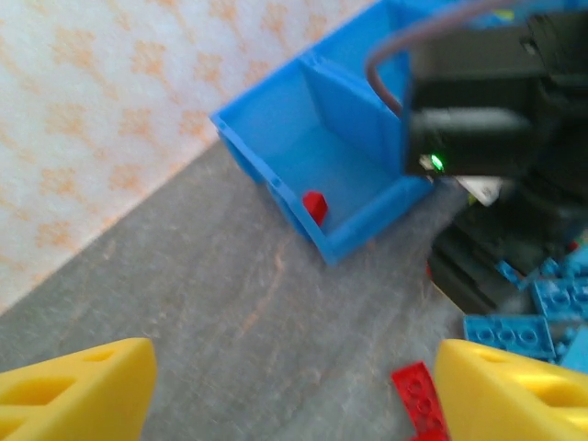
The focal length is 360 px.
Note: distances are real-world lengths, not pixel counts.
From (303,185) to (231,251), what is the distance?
13.3 cm

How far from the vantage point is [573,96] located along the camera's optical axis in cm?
14.3

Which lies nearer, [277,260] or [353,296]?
[353,296]

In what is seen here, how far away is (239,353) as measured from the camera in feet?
1.305

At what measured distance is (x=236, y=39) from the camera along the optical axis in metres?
0.584

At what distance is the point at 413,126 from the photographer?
167 mm

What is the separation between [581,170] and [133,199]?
1.945 ft

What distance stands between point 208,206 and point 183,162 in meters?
0.128

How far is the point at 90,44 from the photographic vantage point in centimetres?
47.1

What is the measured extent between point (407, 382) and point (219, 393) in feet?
0.637

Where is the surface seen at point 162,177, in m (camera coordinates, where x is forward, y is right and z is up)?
(0.616, -0.217, 0.074)

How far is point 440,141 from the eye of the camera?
0.551 feet

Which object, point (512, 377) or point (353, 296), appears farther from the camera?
point (353, 296)

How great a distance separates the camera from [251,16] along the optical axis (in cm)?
57.9

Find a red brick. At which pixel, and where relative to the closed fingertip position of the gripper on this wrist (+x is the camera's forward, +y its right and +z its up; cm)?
(419, 395), offset (21.1, 10.9, -11.3)

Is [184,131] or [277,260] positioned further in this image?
[184,131]

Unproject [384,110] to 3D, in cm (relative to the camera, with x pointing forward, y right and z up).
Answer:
(37.3, 9.8, 11.5)

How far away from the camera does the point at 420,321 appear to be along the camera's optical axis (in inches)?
14.00
